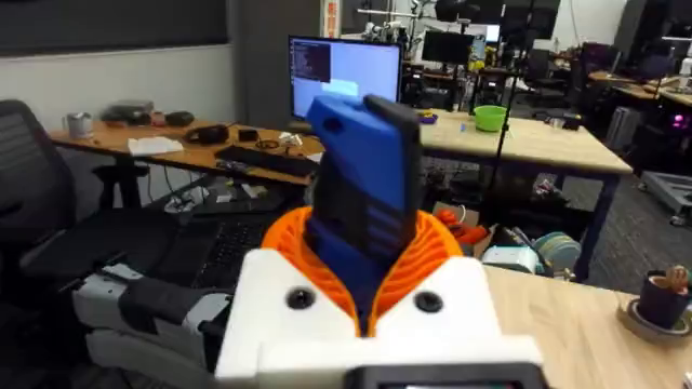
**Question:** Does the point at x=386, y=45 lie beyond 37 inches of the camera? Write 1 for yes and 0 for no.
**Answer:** 1

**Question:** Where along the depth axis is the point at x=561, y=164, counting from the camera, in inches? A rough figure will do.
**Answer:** around 81 inches

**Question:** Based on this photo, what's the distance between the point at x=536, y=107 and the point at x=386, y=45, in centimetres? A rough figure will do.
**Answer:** around 469 centimetres

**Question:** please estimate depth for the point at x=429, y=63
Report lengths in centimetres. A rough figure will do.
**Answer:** around 506 centimetres

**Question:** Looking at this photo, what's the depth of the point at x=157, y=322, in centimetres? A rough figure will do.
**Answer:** around 43 centimetres

